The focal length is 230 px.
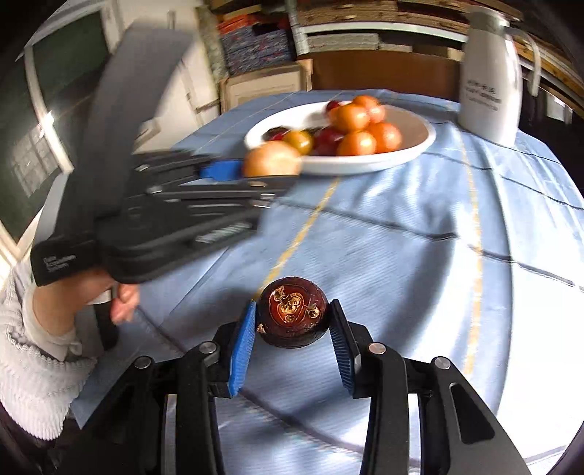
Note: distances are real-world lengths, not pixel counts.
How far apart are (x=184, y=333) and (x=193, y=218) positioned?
10.8 centimetres

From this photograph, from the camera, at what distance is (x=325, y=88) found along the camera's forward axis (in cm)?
102.5

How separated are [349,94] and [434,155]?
1.328 ft

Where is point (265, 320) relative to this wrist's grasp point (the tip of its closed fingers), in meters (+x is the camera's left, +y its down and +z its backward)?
(0.016, 0.001, 0.016)

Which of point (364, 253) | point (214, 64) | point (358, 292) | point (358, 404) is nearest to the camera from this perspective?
point (358, 404)

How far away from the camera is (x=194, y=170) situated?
153 millimetres

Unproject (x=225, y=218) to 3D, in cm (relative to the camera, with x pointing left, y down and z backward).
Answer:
(3.0, -1.3, -9.3)

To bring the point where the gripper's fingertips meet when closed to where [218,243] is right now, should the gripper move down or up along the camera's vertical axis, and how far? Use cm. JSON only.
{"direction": "up", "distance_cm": 3.9}

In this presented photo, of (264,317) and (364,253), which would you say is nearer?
(264,317)

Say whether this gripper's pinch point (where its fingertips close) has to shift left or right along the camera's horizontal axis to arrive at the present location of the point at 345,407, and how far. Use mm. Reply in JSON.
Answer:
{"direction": "right", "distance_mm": 28}

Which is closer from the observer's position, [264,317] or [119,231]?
[119,231]

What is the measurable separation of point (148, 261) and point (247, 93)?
4.900 ft

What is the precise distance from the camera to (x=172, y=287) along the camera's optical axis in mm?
182

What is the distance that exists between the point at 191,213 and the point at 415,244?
0.165 m

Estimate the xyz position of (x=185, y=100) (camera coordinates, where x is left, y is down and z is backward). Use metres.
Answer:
(0.694, -0.955, -1.090)

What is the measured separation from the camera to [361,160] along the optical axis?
186 millimetres

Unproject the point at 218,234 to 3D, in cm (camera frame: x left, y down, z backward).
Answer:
(3.2, -0.6, -9.2)

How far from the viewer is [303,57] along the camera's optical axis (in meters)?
0.930

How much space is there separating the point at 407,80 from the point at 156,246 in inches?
50.47

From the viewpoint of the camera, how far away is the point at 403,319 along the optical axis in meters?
0.130

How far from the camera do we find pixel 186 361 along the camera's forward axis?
0.066 meters

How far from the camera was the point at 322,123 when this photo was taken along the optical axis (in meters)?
0.349

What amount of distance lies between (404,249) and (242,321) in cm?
13.6

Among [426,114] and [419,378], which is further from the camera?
[426,114]

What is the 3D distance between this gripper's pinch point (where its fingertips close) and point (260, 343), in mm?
35

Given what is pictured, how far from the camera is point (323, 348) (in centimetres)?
12.8

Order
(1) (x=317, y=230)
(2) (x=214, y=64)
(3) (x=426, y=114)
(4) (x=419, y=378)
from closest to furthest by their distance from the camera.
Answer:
(4) (x=419, y=378) < (1) (x=317, y=230) < (3) (x=426, y=114) < (2) (x=214, y=64)
